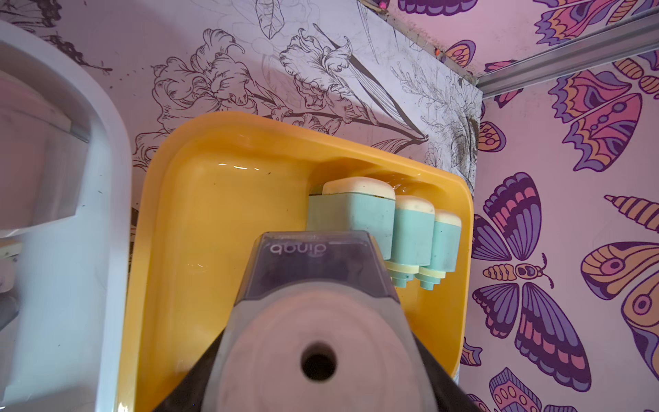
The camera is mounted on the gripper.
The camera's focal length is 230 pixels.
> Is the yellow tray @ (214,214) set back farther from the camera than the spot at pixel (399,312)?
yes
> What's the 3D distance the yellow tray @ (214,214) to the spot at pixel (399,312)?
I get 0.171 metres.
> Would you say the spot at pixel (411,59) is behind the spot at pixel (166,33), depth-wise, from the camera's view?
yes
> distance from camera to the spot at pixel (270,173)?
I'd say 0.218 metres.
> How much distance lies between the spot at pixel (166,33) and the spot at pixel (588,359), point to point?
About 0.630 metres apart.
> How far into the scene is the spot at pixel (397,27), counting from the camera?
Its depth is about 0.303 metres.
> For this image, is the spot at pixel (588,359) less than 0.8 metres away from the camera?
yes
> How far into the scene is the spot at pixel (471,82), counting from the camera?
Estimated at 0.406 metres.
